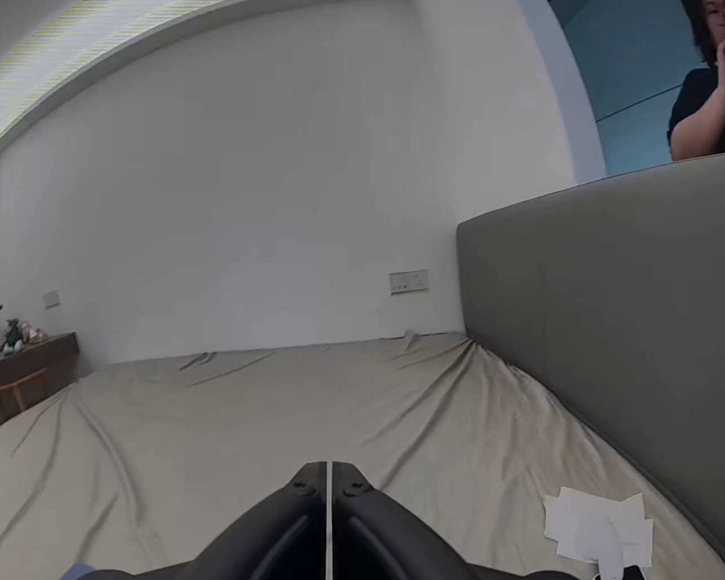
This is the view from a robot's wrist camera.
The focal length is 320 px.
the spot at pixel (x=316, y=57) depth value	1.37 meters
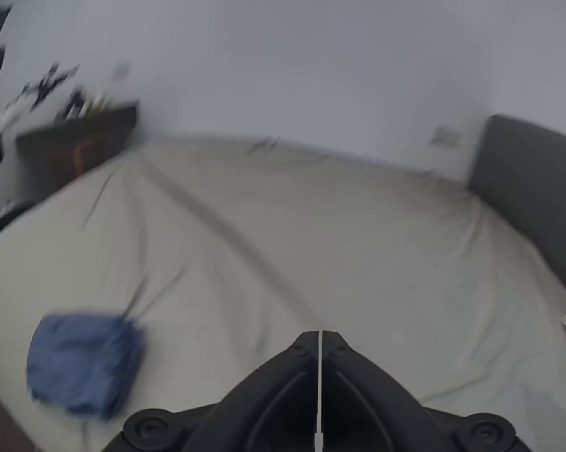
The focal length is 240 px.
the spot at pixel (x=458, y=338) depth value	0.32 meters
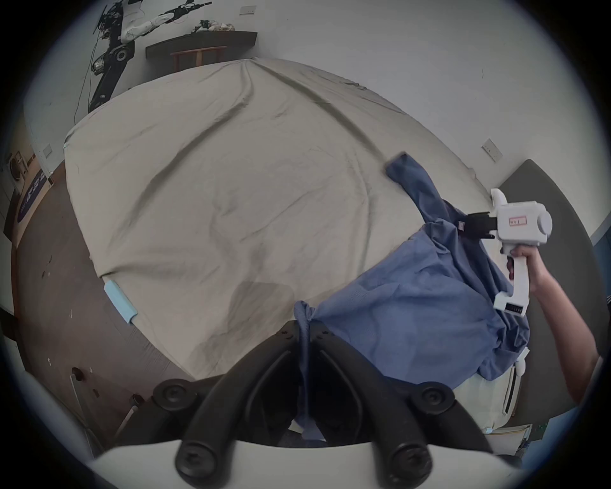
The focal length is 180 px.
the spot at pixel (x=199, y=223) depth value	0.17 meters
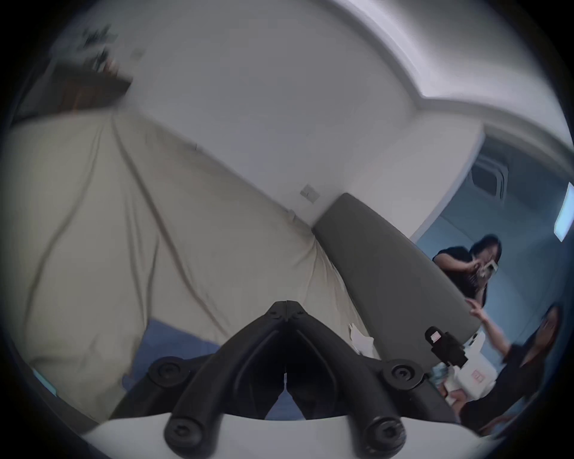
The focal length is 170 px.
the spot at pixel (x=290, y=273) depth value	0.72 meters
